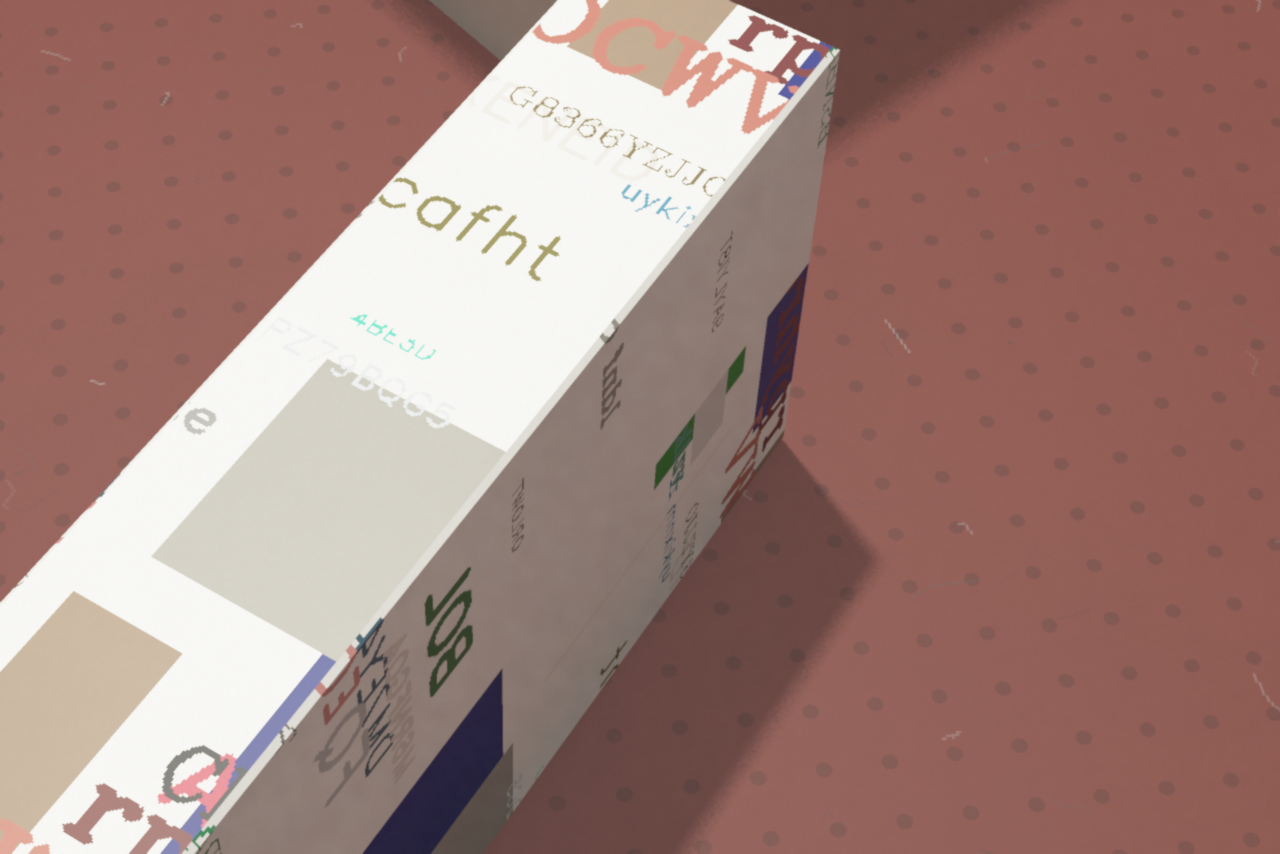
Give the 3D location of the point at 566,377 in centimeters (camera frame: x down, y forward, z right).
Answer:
(-0.6, 29.8, -0.9)

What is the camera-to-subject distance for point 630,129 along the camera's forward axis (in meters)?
0.324

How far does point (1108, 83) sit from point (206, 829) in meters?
0.266

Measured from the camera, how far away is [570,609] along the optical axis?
0.342m

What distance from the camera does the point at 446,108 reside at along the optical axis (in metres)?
0.451

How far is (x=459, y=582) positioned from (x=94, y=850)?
0.058m

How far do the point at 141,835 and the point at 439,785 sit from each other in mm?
71

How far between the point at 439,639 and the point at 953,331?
0.155m

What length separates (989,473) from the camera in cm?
40.5

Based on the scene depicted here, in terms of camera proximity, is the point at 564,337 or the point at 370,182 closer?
the point at 564,337

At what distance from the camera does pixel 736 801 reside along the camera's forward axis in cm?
36.6

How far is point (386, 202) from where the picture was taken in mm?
314

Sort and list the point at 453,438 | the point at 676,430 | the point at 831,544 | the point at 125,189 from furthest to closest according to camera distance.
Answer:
the point at 125,189
the point at 831,544
the point at 676,430
the point at 453,438

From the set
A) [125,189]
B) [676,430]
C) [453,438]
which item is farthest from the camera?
[125,189]

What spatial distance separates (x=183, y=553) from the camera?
0.919 feet

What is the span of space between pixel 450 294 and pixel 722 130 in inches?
1.80

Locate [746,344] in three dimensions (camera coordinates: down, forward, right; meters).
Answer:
(-0.012, 0.361, 0.016)

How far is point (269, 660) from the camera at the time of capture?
0.272m

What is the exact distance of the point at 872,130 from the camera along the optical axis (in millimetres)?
452

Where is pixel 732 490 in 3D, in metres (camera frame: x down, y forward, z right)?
(0.010, 0.393, 0.015)

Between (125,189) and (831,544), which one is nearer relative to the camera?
(831,544)

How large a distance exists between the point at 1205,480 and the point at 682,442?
103 millimetres
